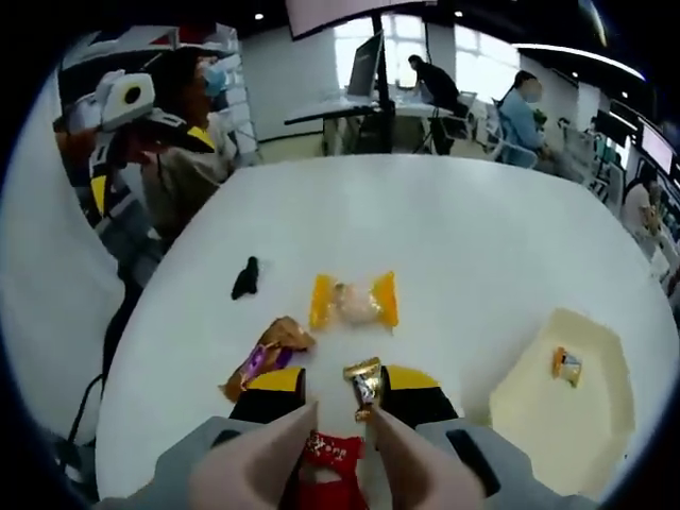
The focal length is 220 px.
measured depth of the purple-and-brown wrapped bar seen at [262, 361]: 13.6 cm
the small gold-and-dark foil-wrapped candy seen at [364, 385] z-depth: 13.8 cm
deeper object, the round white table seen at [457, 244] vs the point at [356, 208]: the point at [356, 208]
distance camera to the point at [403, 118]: 185.3 cm
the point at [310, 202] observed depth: 32.7 cm
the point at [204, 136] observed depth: 21.6 cm
